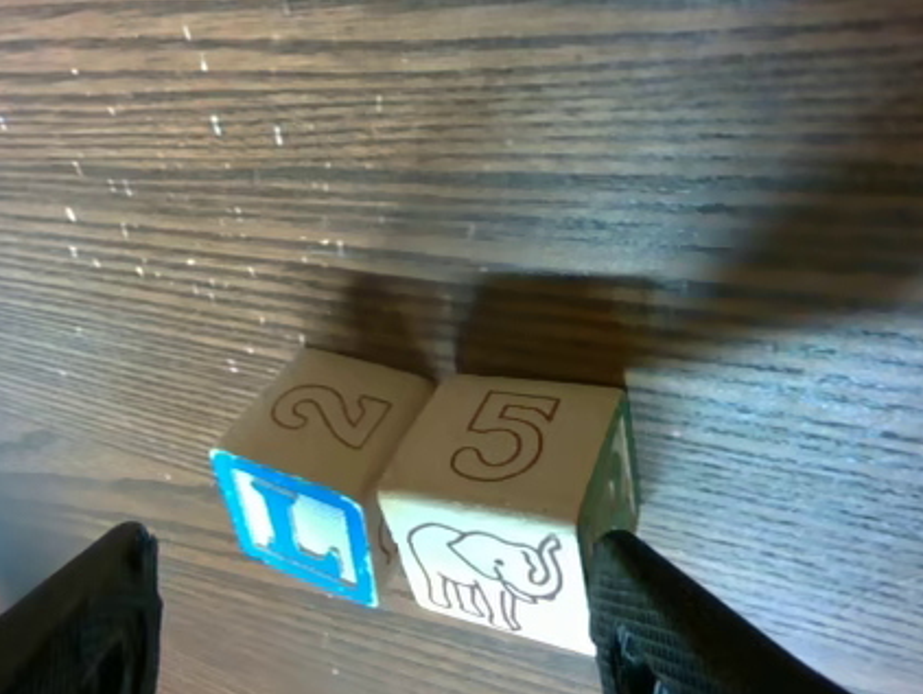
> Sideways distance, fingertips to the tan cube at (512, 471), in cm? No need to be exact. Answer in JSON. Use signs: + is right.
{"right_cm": 2}
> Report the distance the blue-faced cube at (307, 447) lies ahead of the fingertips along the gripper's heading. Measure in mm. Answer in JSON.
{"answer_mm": 27}
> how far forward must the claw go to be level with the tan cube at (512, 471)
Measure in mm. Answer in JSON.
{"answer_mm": 11}
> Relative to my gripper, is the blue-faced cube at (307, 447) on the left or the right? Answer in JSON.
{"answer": "left"}
